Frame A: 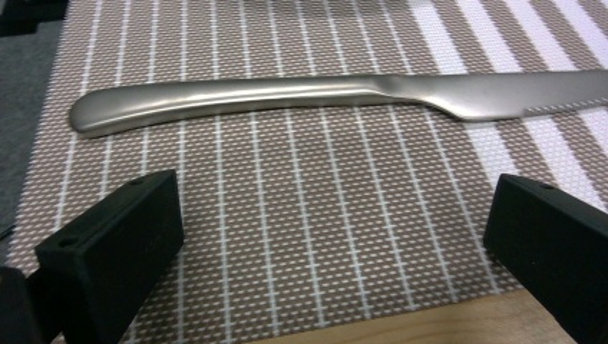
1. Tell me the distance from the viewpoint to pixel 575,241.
62 millimetres.
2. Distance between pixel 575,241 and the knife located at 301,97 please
85 millimetres.
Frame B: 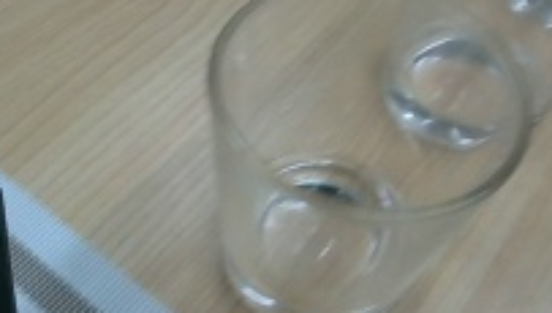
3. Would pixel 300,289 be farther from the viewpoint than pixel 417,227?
Yes.
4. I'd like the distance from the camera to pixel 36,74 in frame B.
241 millimetres.
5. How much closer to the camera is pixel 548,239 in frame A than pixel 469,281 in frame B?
137 millimetres.
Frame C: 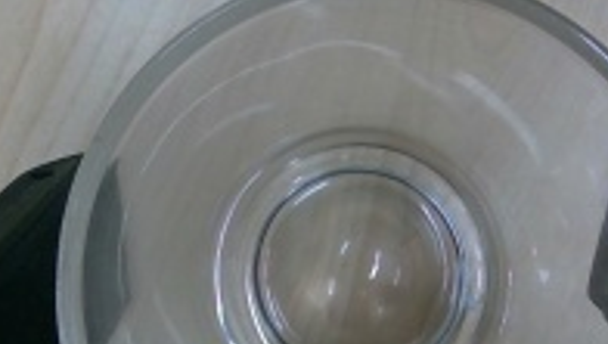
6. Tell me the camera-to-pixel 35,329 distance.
78 millimetres.
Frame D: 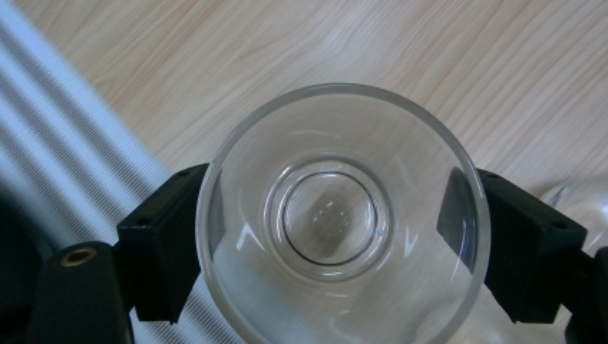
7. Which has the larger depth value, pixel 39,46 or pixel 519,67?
Pixel 39,46.
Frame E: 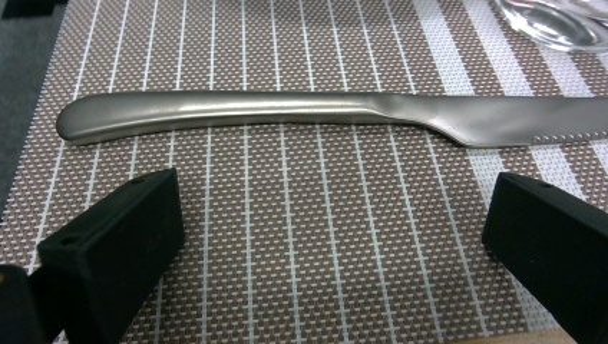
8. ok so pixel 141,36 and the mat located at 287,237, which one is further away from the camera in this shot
Pixel 141,36.
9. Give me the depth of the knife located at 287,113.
108 millimetres.
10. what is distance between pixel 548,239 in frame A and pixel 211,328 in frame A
86 millimetres.
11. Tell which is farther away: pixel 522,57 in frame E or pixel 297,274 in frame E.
Pixel 522,57 in frame E.
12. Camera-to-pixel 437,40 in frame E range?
130 millimetres.
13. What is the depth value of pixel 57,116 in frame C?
176 millimetres.
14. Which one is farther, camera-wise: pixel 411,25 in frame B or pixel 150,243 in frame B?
Pixel 150,243 in frame B.
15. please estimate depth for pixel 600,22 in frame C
170 millimetres.
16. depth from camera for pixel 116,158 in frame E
107 millimetres.
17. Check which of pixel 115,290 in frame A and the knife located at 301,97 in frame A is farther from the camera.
The knife located at 301,97 in frame A.
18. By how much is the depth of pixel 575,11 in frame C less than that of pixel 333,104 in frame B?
32 millimetres.
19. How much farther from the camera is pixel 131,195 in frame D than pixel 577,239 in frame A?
136 millimetres.
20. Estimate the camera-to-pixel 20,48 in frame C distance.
180 millimetres.
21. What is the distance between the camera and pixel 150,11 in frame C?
179 millimetres.
